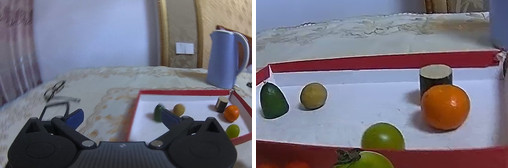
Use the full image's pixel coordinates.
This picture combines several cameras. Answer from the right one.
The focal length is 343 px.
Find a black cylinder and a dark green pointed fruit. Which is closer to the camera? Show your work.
Black cylinder: pixel (436, 80), depth ~ 32.3 cm
Dark green pointed fruit: pixel (274, 101), depth ~ 37.6 cm
Compare the depths: 32.3 < 37.6
Closer to the camera: black cylinder
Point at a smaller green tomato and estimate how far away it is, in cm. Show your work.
Position in the image: (382, 137)
Edges: (361, 137), (402, 136)
Apparent size = sqrt((402 - 361)**2 + (137 - 136)**2) = 41 px
Real size ~ 3.1 cm
Depth = focal length * real size / apparent size = 343 * 3.1 / 41 = 25.9 cm
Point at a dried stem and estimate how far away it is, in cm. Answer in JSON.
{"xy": [349, 157], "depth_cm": 14.2}
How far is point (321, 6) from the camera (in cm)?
111.7
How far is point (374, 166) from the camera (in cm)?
13.7
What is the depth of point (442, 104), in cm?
28.7
